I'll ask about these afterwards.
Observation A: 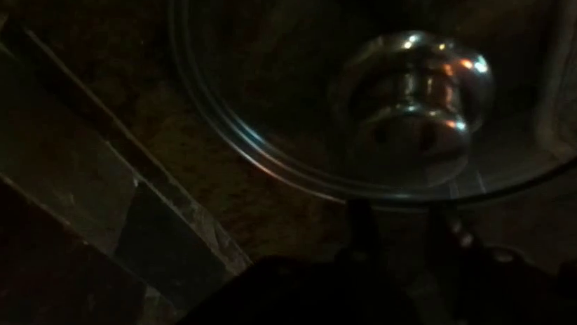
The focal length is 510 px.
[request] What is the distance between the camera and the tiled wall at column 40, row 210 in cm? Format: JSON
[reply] {"estimate_cm": 21.6}
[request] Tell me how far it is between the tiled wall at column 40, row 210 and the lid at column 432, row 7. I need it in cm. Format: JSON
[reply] {"estimate_cm": 17.7}
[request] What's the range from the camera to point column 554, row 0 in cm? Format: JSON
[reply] {"estimate_cm": 18.6}
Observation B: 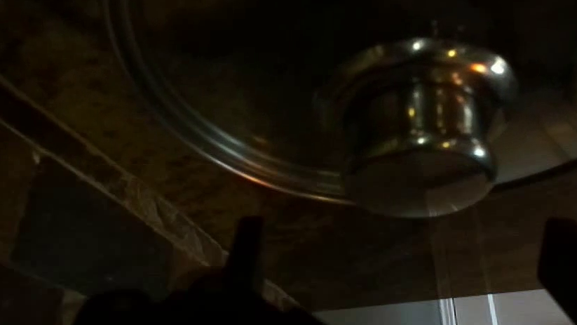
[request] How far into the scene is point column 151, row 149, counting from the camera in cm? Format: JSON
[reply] {"estimate_cm": 24.1}
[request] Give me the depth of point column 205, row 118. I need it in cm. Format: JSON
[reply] {"estimate_cm": 20.7}
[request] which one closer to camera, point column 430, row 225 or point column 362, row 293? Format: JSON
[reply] {"estimate": "point column 430, row 225"}
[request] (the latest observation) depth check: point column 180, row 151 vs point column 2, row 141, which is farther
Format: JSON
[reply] {"estimate": "point column 180, row 151"}
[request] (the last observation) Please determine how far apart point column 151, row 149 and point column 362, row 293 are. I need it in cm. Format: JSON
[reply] {"estimate_cm": 24.2}
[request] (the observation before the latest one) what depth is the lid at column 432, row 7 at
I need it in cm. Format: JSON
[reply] {"estimate_cm": 19.5}
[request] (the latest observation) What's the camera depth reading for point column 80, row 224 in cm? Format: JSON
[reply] {"estimate_cm": 22.5}
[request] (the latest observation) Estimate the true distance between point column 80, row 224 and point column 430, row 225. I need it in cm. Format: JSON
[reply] {"estimate_cm": 19.4}
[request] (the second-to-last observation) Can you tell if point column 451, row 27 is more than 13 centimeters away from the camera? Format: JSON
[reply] {"estimate": true}
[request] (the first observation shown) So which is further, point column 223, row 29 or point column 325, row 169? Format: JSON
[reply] {"estimate": "point column 325, row 169"}
